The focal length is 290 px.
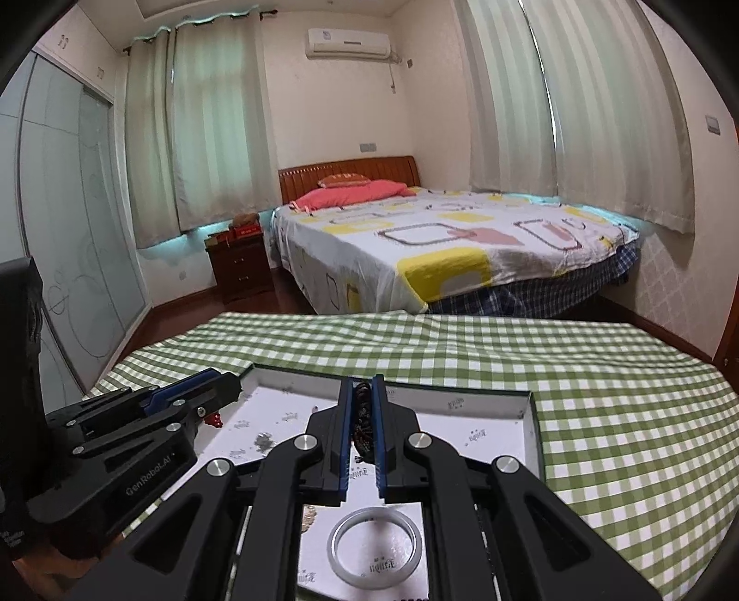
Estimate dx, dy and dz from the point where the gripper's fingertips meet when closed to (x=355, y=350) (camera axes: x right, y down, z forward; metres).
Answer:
(-0.007, 0.010, 0.268)

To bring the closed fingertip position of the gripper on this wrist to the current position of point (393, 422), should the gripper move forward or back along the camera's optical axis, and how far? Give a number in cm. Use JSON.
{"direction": "back", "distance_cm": 3.9}

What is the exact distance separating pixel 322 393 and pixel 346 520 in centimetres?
16.2

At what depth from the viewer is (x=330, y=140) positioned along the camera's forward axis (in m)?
2.272

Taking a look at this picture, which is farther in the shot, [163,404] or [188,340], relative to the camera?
[188,340]

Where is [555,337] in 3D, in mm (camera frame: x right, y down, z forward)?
(324, 34, 388)

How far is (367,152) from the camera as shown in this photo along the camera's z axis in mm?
2450

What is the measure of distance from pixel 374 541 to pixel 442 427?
0.133 m

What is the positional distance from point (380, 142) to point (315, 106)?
2.469ft

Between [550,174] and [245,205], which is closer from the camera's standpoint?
[550,174]

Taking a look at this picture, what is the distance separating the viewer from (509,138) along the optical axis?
1395mm

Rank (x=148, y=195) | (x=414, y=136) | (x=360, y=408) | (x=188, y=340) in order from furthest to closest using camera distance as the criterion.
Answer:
(x=414, y=136) > (x=148, y=195) > (x=188, y=340) > (x=360, y=408)

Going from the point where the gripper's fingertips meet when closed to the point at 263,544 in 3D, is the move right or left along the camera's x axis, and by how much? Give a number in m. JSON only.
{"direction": "left", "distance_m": 0.021}

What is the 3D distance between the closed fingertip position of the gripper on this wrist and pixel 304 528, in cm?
14.9

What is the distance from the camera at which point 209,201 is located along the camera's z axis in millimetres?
1981

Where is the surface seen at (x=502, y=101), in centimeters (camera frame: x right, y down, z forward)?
(93.8, -142.1, 128.4)

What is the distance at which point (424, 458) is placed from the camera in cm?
7.1

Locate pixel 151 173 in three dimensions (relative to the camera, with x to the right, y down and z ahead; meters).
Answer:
(-1.733, -1.193, 1.644)

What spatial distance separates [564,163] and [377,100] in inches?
77.61

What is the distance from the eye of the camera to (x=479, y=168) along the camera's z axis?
1780mm

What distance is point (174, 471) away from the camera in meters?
0.080

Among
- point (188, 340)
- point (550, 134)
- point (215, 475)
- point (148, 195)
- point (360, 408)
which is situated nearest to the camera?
point (215, 475)

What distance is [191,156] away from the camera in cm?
175.5

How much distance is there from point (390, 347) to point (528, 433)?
8.63 inches

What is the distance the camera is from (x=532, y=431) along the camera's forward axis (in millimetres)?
205

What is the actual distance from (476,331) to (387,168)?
8.403 ft

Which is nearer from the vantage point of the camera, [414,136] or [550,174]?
[550,174]
